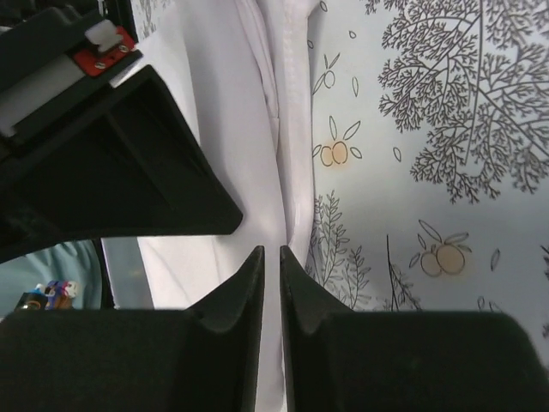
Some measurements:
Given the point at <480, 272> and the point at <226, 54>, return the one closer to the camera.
The point at <480, 272>

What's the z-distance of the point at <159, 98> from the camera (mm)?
122 mm

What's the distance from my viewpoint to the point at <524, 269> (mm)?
96 mm

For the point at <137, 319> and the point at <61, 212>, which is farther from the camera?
The point at <61, 212>

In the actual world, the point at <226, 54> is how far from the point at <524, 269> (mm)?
150 mm

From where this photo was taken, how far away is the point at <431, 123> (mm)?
111 mm

